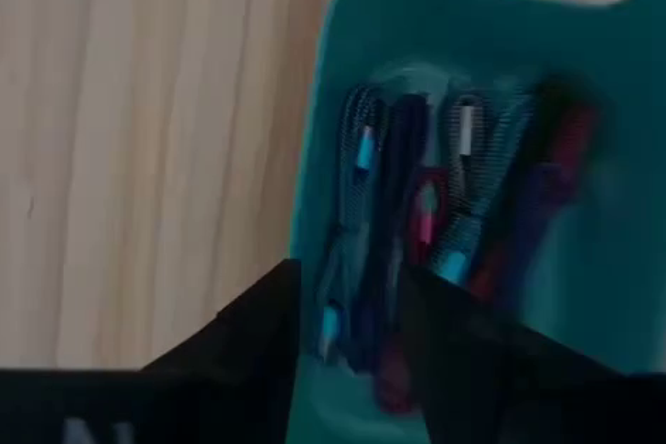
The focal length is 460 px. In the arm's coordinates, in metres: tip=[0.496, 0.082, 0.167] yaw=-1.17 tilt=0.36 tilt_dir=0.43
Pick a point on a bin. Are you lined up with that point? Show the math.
Bin: at (652, 160)
Going straight down, the gripper lands at: (337, 243)
Gap right in the picture ≈ 0.163 m
Gap up in the picture ≈ 0.045 m
Picture right, in the arm's axes = (cos(yaw), sin(yaw)) = (cos(-1.17), sin(-1.17)) = (0.390, -0.921)
Picture up, in the arm's axes = (-sin(yaw), cos(yaw)) = (0.921, 0.390)
Move = gap right × picture right + gap up × picture up = 0.163 × (0.390, -0.921) + 0.045 × (0.921, 0.390) = (0.105, -0.133) m
Goal = tip + move = (0.496, 0.082) + (0.105, -0.133) = (0.601, -0.051) m
Length of the move = √(0.105² + (-0.133)²) = 0.169 m
Lined up (within 0.02 m)? 0.169 ≥ 0.02, so no
